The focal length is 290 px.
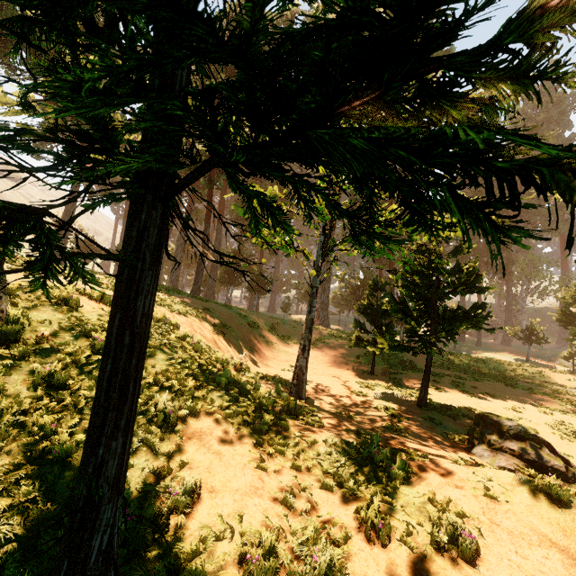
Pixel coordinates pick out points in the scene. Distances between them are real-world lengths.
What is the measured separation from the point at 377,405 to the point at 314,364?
7.68 metres

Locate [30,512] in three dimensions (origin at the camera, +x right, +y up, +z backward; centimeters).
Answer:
(-346, -301, -386)

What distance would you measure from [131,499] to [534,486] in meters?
7.11

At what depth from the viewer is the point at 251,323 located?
66.7 feet

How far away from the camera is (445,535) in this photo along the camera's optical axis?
4543 millimetres

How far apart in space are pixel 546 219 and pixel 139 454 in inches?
2482

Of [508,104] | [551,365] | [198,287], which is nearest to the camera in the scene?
[508,104]

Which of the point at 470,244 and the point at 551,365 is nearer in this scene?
the point at 470,244

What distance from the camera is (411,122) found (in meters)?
1.71

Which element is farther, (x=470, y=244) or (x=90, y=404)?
(x=90, y=404)

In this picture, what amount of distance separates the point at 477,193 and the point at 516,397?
41.4 m

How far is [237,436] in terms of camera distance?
638cm

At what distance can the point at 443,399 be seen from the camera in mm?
14742

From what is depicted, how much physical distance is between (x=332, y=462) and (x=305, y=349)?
5.17m

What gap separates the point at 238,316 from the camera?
65.1 ft

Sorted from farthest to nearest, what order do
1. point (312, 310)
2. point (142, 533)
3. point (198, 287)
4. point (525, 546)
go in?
point (198, 287)
point (312, 310)
point (525, 546)
point (142, 533)

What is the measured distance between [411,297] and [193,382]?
1127 centimetres

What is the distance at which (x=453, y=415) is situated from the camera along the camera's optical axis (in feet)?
40.9

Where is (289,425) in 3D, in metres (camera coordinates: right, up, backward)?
(0.04, -3.59, -7.54)

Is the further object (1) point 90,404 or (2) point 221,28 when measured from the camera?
(1) point 90,404

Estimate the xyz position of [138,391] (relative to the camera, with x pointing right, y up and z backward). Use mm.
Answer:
(-1670, -1148, -3209)

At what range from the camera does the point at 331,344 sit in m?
25.3

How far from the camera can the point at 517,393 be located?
1834 centimetres
